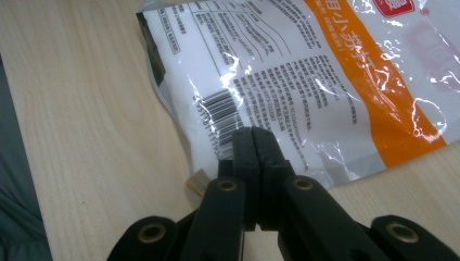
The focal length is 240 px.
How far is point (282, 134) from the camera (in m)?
0.131
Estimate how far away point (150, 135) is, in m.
0.138
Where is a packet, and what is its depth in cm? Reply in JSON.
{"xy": [368, 111], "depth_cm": 13.6}
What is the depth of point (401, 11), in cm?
16.3
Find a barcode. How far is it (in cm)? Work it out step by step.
Position in the image: (224, 122)
Edges: (209, 130), (241, 119)
Apparent size = √((241 - 209)² + (130 - 119)²) = 34 px
True size ≈ 1.8 cm
Distance from the camera = focal length · true size / apparent size = 240 · 1.8 / 34 = 12.7 cm
